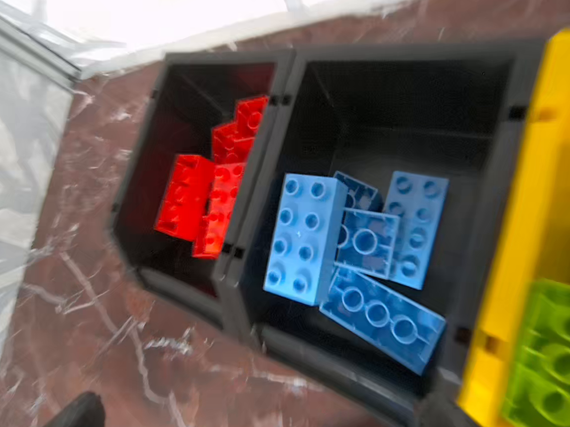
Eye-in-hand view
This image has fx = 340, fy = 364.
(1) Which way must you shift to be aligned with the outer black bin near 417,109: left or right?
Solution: right
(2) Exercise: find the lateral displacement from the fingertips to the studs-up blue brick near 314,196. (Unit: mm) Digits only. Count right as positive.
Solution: 30
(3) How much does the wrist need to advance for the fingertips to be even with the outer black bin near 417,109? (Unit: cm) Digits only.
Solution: 15
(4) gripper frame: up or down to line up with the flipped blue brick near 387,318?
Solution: down
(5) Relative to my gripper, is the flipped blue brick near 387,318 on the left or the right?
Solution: right
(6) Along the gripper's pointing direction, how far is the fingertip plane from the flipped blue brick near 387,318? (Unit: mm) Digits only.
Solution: 89
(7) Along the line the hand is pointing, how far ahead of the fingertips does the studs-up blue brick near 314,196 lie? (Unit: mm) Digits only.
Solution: 111
